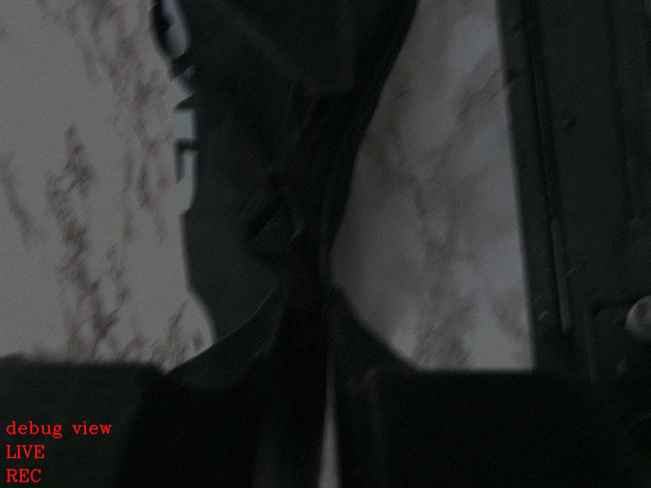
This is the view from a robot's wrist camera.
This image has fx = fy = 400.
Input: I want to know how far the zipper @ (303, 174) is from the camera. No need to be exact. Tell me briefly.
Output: I'd say 13 cm.
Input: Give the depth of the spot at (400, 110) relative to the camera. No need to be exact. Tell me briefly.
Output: Maybe 29 cm.
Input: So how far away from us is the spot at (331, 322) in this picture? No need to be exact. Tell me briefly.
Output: Somewhere near 11 cm.
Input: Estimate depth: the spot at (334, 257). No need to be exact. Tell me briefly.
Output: I'd say 32 cm.
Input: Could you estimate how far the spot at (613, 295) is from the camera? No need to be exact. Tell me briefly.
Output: Looks like 27 cm.
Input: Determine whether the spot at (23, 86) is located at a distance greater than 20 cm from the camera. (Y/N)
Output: Y.
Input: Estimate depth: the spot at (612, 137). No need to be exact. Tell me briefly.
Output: About 26 cm.
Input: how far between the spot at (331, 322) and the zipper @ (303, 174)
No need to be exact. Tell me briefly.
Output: About 5 cm apart.
